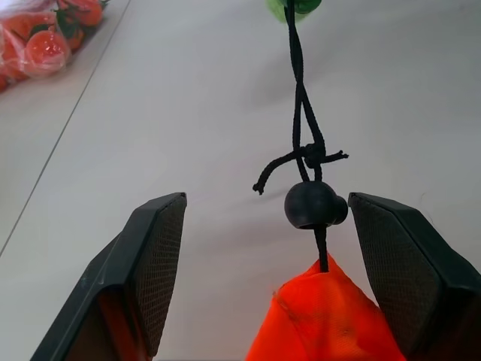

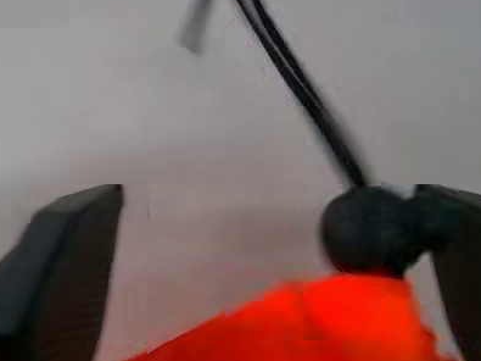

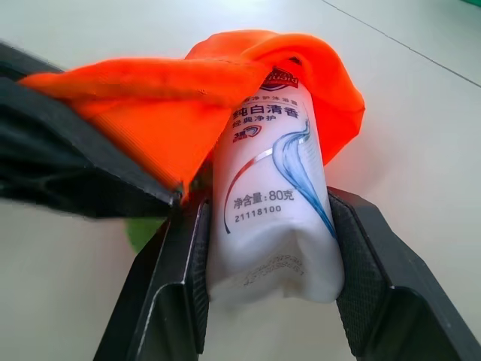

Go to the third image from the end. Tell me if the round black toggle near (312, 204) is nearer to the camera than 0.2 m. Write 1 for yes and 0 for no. 1
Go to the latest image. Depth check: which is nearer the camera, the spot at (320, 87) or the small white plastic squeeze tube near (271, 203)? the small white plastic squeeze tube near (271, 203)
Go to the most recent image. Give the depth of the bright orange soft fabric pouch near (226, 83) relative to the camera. 0.078 m
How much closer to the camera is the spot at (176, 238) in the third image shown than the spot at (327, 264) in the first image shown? 0.027 m
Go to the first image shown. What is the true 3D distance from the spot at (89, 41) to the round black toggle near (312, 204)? 0.395 m
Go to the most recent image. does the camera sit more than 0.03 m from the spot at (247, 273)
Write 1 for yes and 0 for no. 1
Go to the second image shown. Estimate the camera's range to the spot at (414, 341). 0.082 m
